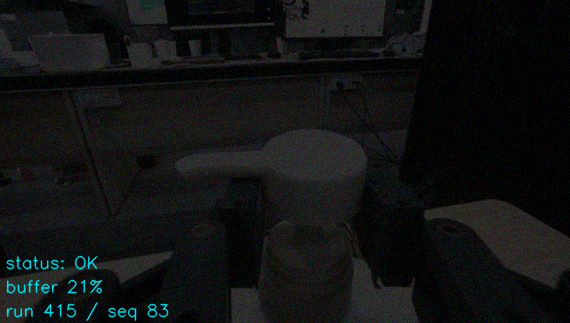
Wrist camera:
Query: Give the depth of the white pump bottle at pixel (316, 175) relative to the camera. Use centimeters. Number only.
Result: 8.4
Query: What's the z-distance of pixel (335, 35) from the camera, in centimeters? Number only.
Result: 163.5
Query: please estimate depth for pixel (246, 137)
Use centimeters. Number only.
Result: 158.8
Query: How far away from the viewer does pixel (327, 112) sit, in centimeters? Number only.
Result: 158.4
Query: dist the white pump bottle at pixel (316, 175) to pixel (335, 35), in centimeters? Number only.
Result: 172.9
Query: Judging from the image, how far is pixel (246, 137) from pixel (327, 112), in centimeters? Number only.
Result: 45.9
